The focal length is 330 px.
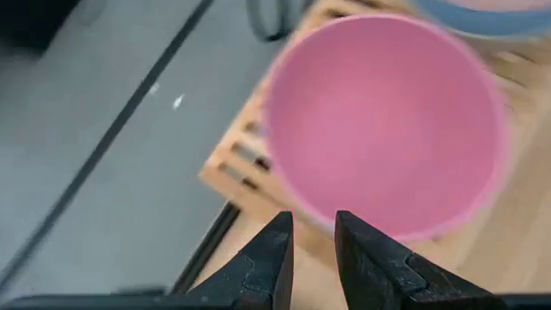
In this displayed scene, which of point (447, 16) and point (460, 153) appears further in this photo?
point (447, 16)

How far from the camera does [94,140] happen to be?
1735mm

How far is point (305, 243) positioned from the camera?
12.11 inches

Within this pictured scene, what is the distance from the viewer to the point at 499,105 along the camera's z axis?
0.192 m

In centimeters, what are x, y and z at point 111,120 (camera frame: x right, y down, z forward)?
(-85.4, -17.7, 174.1)

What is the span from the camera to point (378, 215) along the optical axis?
0.192 m

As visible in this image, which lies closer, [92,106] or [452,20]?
[452,20]

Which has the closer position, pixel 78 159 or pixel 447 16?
pixel 447 16

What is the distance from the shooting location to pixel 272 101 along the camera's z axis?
0.661 feet

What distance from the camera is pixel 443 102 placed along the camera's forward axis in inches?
8.67

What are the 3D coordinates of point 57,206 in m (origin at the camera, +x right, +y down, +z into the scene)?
(-1.102, 0.261, 1.677)

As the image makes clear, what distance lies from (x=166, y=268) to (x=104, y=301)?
1.535 metres

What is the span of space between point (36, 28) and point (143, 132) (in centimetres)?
97.9

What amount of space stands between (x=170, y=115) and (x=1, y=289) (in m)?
1.183

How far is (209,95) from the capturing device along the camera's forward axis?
1.614 meters

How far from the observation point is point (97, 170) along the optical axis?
1675mm

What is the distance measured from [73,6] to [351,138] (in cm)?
240.0

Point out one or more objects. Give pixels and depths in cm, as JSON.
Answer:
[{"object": "pink bowl", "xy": [387, 123], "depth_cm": 23.4}]
